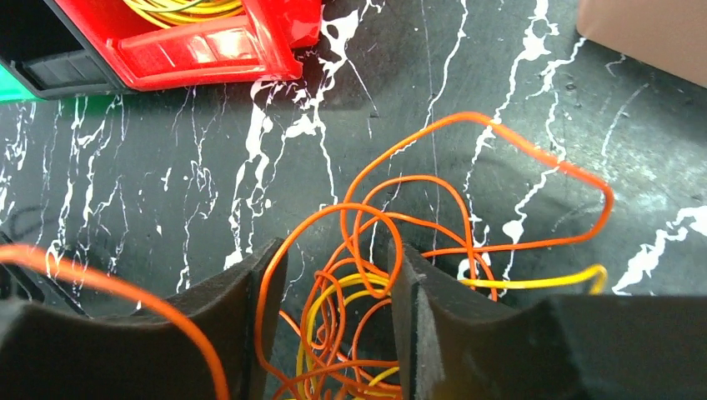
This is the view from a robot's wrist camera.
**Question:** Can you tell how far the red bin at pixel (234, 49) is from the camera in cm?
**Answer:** Roughly 15.9 centimetres

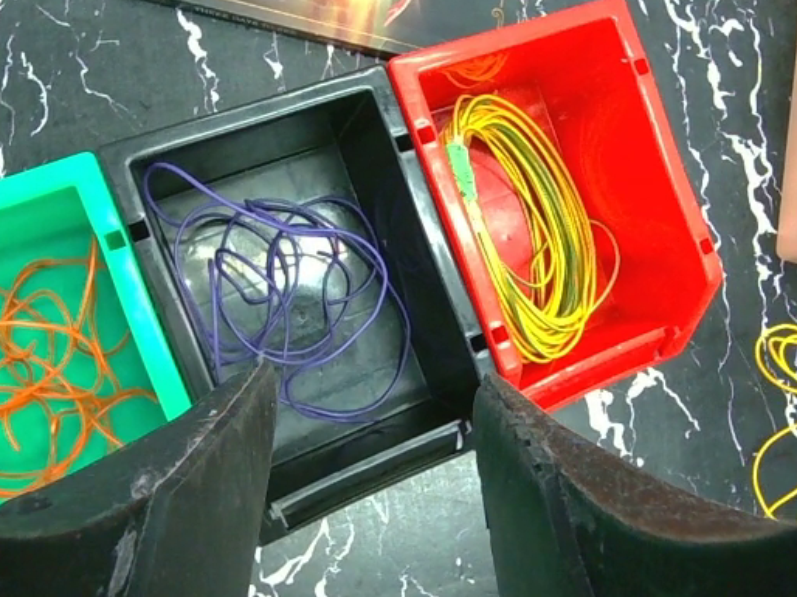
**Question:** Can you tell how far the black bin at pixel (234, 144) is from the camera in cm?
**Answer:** Roughly 28.4 centimetres

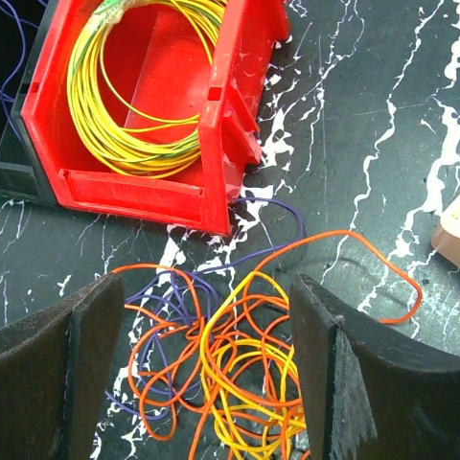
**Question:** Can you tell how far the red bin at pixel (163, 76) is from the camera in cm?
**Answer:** Roughly 30.2 centimetres

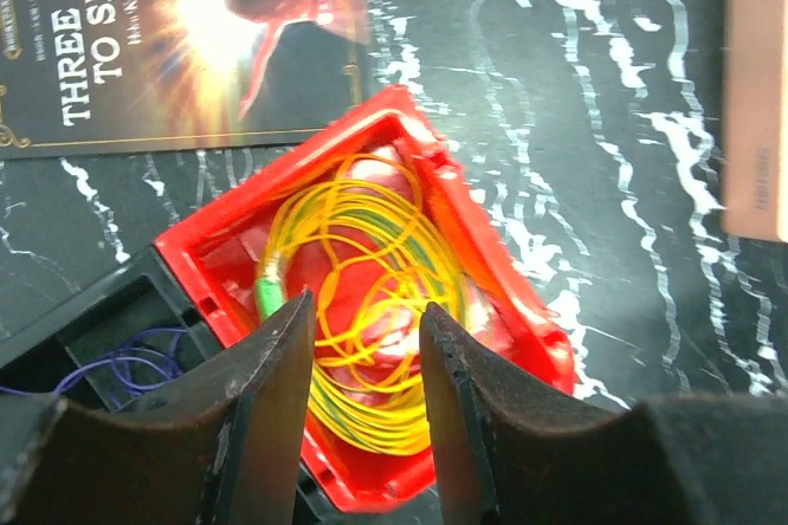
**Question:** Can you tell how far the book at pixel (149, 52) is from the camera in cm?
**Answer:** Roughly 26.8 centimetres

